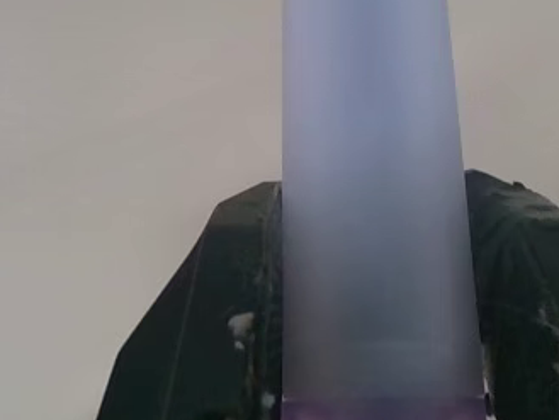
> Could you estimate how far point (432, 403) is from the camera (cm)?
Its depth is about 8.2 cm.
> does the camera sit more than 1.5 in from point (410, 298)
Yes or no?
Yes.
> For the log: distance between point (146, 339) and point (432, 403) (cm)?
Roughly 3.5 cm in a straight line.
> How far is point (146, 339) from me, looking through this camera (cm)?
Looks like 6.9 cm.
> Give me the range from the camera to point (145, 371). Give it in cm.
Its depth is about 6.6 cm.
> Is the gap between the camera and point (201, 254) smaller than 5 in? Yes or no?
Yes.
